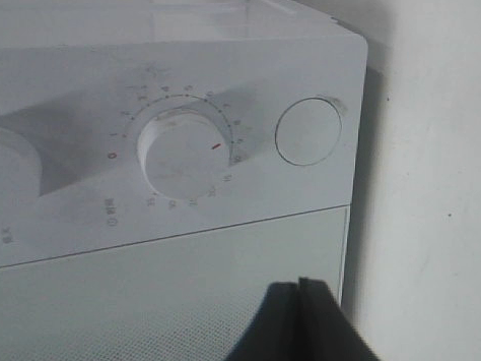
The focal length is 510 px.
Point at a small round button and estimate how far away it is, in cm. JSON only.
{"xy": [307, 134], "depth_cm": 25.4}
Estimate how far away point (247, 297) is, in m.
0.286
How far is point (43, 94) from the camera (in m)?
0.201
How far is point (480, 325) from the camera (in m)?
0.216
